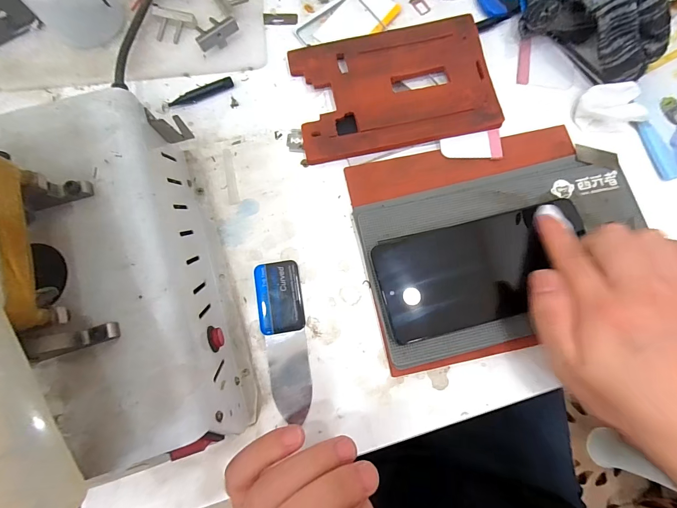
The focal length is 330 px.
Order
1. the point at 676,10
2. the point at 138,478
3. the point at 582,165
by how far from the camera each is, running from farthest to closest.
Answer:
the point at 676,10
the point at 582,165
the point at 138,478

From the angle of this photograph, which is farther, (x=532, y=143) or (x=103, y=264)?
(x=532, y=143)

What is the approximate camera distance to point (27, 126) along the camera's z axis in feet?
0.659

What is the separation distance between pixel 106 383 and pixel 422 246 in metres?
0.215

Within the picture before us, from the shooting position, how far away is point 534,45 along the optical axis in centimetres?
30.4

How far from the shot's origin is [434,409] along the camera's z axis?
243mm

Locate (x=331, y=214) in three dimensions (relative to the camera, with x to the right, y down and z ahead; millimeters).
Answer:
(-6, -33, 274)

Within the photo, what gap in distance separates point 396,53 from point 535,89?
12.9 centimetres

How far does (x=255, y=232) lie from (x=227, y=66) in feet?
0.517

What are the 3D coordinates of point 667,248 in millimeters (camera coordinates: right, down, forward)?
(201, -3, 201)

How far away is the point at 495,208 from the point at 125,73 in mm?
335

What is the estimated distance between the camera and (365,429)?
0.240m

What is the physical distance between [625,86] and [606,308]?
0.213 m

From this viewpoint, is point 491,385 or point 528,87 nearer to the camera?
point 491,385

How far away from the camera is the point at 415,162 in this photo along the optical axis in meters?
0.280

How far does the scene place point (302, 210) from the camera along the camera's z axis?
274 mm

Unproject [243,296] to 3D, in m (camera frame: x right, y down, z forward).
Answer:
(-0.075, 0.033, 0.259)

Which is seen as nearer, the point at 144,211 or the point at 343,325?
the point at 144,211

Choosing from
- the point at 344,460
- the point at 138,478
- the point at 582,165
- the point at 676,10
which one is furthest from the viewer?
the point at 676,10

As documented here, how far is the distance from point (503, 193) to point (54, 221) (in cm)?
30.3

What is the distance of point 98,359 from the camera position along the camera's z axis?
16.8cm

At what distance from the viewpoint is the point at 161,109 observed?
0.944 ft

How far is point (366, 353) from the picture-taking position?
25.2 centimetres
